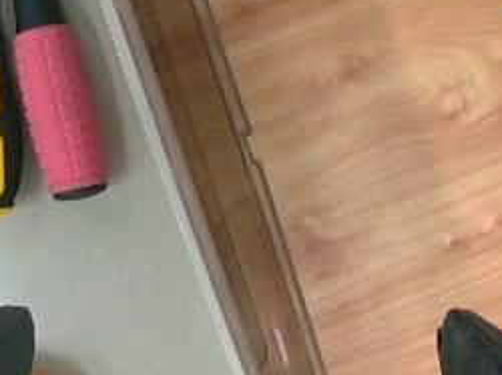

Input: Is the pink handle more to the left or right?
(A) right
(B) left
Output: B
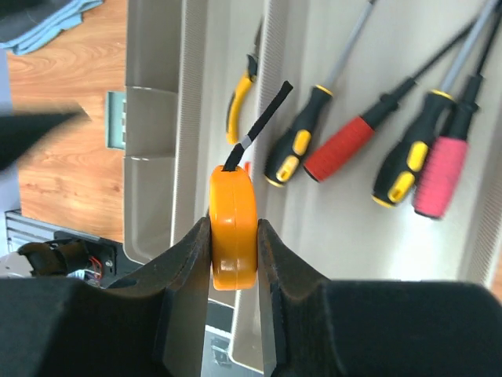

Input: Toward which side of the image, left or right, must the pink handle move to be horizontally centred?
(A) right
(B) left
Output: B
